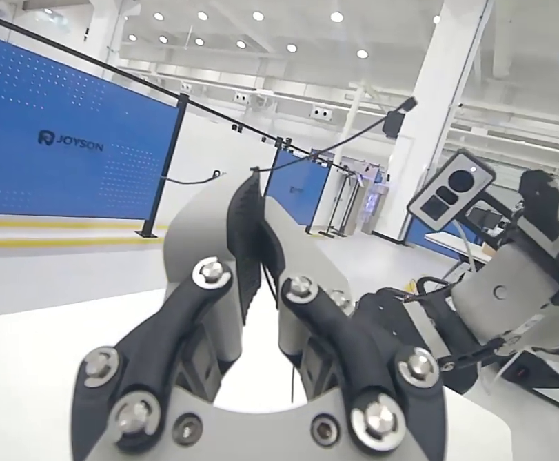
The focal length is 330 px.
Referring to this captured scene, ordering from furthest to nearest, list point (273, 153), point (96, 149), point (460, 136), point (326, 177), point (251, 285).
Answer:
point (460, 136)
point (326, 177)
point (273, 153)
point (96, 149)
point (251, 285)

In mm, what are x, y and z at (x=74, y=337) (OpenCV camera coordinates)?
(-272, 144, 424)

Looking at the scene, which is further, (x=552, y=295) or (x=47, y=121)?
(x=47, y=121)

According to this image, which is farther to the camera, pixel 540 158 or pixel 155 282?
pixel 540 158

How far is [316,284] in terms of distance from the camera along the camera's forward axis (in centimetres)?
8.8

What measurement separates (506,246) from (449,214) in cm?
6.9

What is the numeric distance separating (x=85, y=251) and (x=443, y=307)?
234.4cm

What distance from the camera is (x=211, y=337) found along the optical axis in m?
0.092

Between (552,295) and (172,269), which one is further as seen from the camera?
(552,295)

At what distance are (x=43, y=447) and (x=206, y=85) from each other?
6.148 m

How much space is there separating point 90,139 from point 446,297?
7.825 feet

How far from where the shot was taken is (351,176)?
5079 mm

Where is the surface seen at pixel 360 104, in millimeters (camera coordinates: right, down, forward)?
(1391, -2165, 5590)

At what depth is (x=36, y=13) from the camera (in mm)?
5091

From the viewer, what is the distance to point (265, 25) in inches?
207.86

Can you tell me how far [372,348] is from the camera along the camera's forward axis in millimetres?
78

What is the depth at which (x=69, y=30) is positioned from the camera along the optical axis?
5.130 meters

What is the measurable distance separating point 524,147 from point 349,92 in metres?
2.786

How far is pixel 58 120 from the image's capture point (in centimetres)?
185.8

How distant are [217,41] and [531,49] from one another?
4.728 m

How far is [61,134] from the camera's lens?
74.75 inches

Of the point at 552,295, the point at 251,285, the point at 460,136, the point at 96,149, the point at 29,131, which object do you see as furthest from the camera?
the point at 460,136

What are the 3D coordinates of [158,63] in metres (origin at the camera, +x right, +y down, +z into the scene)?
(-2.198, -3.062, 5.598)
